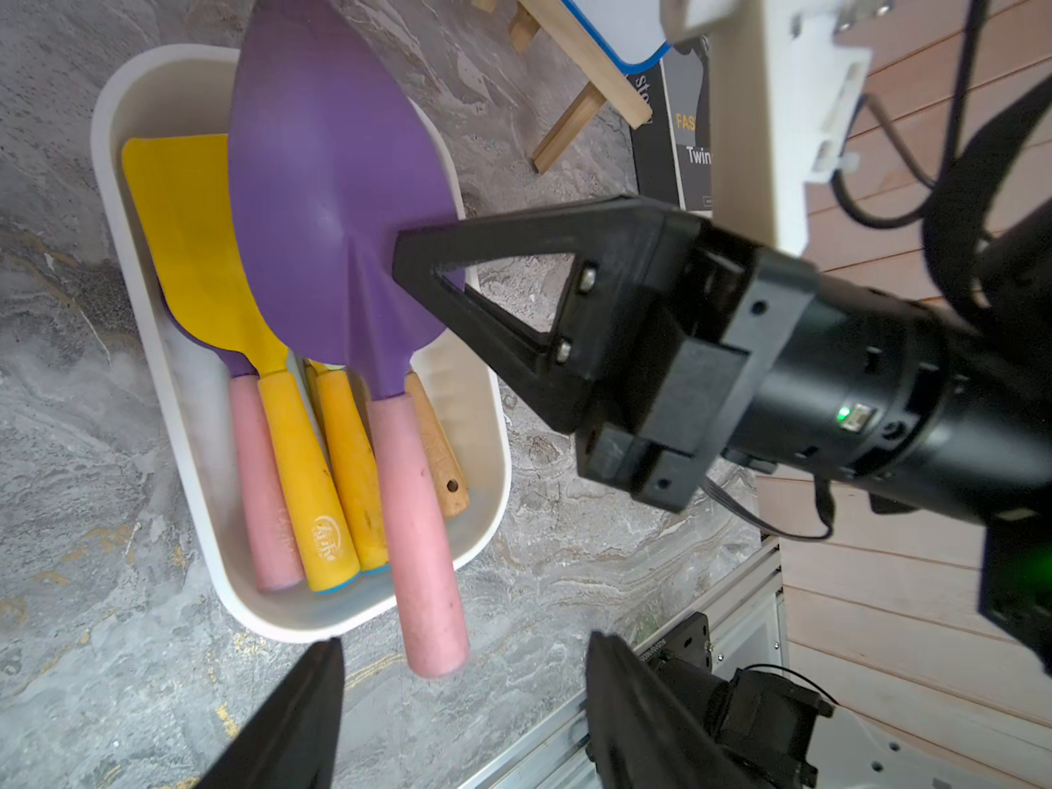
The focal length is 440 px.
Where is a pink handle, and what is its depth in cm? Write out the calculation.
Location: (426, 587)
Opposite edges: (393, 397), (442, 675)
Size in pixels = √((442 − 393)² + (675 − 397)²) = 282 px
True size ≈ 9.3 cm
Distance = focal length × true size ÷ size in pixels = 440 × 9.3 ÷ 282 = 14.5 cm
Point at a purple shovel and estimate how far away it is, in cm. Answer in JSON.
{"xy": [338, 176], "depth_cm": 12.8}
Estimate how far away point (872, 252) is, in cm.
50.6
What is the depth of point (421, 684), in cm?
30.2
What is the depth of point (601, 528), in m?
0.41
